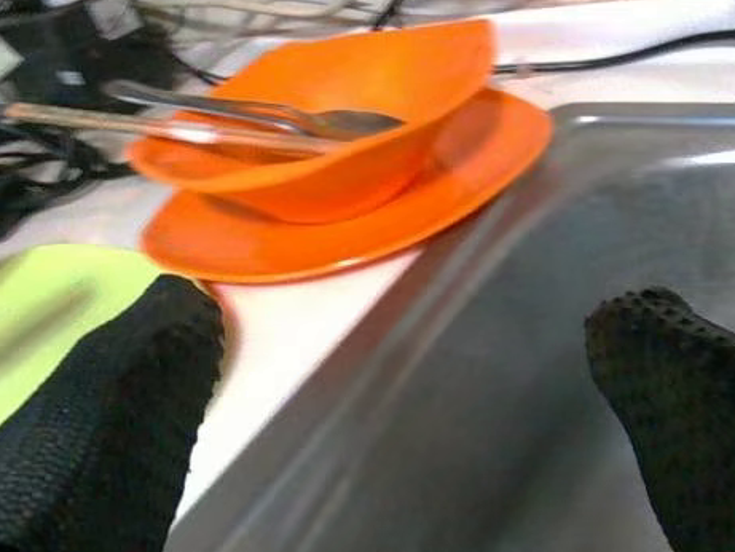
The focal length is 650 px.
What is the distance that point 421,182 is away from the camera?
333mm

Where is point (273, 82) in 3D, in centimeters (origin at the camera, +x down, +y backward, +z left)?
(-12.4, -40.9, 6.1)

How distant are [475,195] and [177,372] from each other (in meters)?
0.234

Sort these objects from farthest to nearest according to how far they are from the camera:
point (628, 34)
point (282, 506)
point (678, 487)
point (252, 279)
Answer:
point (628, 34)
point (252, 279)
point (282, 506)
point (678, 487)

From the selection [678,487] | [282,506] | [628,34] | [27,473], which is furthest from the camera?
[628,34]

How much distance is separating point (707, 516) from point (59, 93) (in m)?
0.651

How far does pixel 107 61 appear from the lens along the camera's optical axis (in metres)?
0.589

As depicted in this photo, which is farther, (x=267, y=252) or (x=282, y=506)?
(x=267, y=252)

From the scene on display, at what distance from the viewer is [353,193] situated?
12.00 inches

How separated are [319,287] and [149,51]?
1.413 ft

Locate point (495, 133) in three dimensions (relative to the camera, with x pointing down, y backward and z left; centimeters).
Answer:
(-7.5, -33.6, -6.7)

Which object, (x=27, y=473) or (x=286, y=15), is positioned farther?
(x=286, y=15)

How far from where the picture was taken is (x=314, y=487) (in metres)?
0.217

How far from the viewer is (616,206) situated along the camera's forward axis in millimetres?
310

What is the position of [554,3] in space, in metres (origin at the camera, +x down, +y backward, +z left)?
(-0.177, -0.411, -0.122)

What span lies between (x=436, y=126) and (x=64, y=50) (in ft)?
1.443

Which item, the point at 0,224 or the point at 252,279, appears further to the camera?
the point at 0,224

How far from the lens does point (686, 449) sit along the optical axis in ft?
0.256

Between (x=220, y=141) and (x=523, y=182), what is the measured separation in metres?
0.162

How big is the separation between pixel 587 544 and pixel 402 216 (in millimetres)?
197

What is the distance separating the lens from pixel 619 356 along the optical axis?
0.307ft

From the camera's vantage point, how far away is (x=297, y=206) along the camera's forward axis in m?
0.311

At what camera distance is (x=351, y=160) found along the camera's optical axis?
275 millimetres
